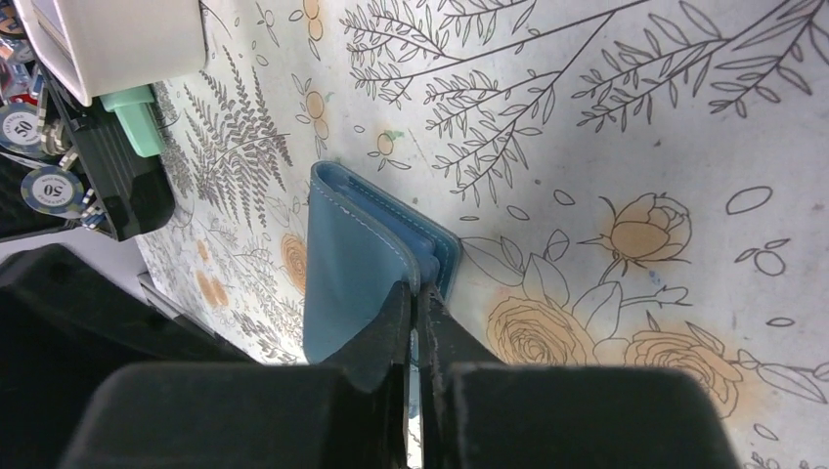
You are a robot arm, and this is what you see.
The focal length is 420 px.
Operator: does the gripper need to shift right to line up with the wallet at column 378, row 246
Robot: No.
